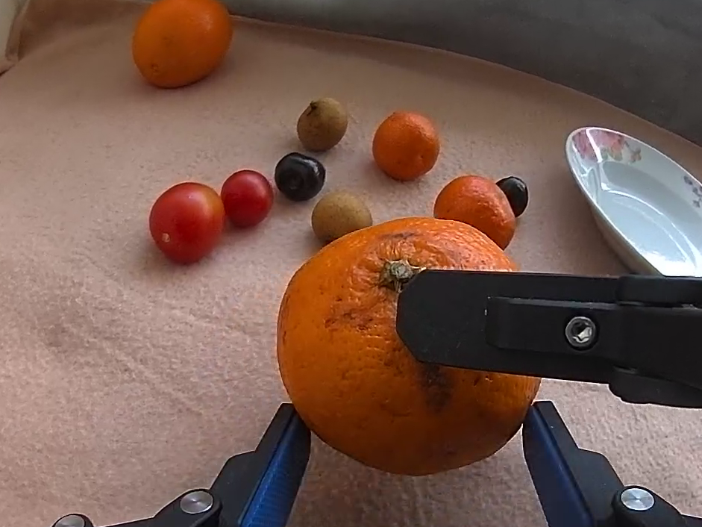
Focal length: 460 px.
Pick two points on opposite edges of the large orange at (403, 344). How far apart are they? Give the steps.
Physical size ≈ 6.4 cm
Endpoints: (377, 224), (431, 474)
Apparent size = √((431 − 377)² + (474 − 224)²) = 256 px
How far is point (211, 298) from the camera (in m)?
0.161
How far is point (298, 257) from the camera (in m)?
0.189
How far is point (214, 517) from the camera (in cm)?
7.2
